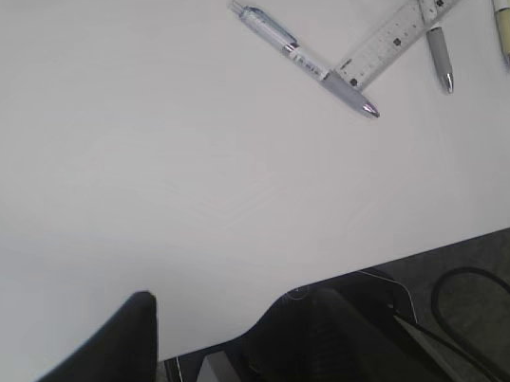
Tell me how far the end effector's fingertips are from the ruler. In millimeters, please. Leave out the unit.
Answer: 337
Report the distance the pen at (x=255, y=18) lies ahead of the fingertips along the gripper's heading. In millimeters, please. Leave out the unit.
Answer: 296
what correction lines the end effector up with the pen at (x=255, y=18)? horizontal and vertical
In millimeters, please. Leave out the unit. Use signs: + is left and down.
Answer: -18, -75
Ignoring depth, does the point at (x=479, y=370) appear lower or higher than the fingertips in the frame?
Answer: lower
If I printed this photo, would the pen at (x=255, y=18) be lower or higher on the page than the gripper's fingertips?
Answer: higher
